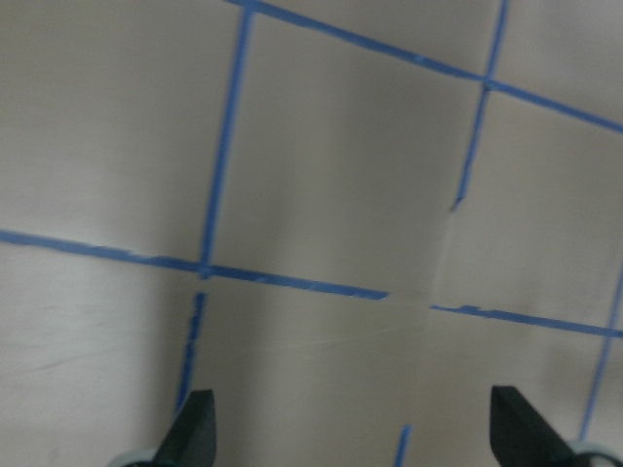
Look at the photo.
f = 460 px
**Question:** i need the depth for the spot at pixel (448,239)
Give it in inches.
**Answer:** 18.5 in

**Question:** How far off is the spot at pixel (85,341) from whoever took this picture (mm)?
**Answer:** 394 mm

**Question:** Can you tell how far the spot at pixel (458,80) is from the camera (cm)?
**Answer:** 44.5 cm

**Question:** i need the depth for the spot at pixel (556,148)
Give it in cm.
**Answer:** 48.7 cm

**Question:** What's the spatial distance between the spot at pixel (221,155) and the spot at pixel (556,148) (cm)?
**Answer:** 35.1 cm

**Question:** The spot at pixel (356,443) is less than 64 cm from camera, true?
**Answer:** Yes

